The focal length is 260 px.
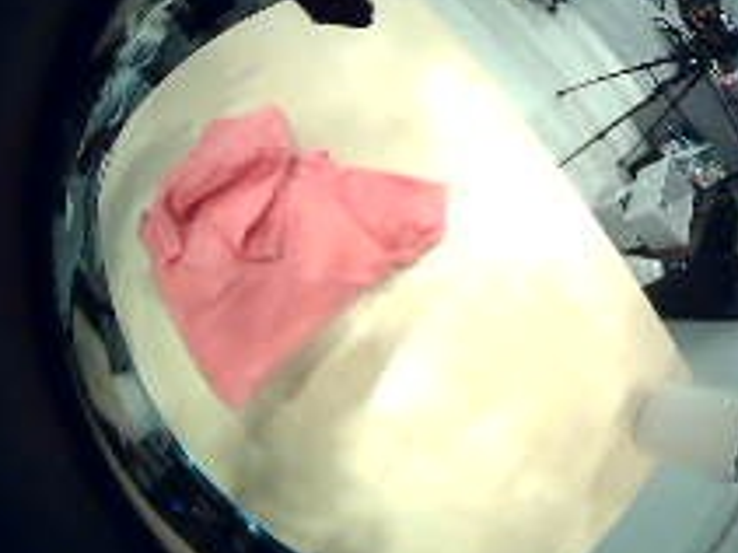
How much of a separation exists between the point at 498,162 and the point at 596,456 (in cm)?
53.0

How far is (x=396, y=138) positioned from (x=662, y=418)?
0.635 meters

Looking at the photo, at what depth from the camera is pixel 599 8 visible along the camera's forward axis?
107.6 centimetres

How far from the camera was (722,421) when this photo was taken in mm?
114

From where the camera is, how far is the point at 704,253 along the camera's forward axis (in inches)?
17.90

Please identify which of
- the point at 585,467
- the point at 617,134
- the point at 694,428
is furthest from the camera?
the point at 617,134

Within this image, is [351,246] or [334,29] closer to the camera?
[351,246]

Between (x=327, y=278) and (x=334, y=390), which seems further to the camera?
(x=334, y=390)

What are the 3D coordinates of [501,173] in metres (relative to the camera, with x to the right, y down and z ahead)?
(0.178, -0.150, 0.327)

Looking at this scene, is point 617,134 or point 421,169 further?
point 617,134

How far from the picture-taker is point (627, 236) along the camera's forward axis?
0.822 meters

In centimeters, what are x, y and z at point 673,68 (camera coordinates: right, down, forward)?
(265.1, -216.6, 80.8)

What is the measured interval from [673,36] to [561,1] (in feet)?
8.200

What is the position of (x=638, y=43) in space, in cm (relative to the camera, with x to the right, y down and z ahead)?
(238.0, -253.7, 102.0)

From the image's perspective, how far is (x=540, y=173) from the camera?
322mm

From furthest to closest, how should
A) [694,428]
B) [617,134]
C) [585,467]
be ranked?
1. [617,134]
2. [585,467]
3. [694,428]

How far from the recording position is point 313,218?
28.2cm

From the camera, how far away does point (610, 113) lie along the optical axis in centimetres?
102.2

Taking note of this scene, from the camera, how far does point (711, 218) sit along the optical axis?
1.496ft

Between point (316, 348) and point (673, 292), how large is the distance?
1520 millimetres

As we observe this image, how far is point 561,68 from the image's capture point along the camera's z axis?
1071 mm

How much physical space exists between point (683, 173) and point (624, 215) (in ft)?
1.888

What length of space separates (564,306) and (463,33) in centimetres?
171.2
